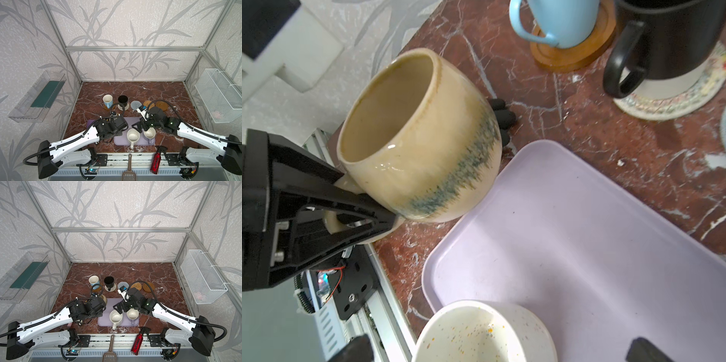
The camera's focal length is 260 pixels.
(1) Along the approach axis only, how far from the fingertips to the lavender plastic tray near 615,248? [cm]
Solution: about 13.2 centimetres
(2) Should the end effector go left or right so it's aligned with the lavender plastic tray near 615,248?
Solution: right
